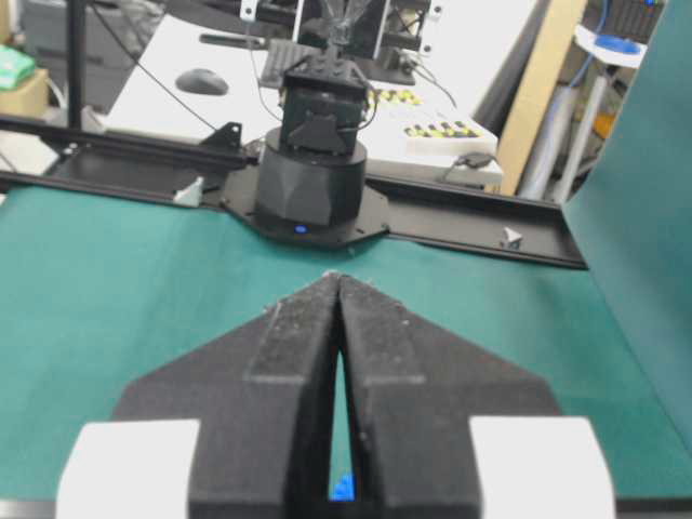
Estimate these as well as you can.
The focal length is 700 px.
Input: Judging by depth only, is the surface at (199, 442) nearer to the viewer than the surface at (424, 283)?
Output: yes
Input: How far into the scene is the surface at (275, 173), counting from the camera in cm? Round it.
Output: around 77 cm
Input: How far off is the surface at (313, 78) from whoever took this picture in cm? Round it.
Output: around 68 cm
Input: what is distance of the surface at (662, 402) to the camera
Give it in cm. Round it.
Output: around 63 cm
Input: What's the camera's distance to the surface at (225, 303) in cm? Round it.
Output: around 67 cm
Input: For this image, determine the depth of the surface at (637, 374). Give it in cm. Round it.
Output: around 70 cm
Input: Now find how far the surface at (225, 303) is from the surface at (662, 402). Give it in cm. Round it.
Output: around 41 cm
